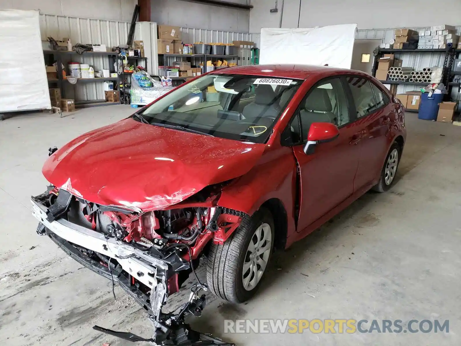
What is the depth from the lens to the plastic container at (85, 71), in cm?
912.5
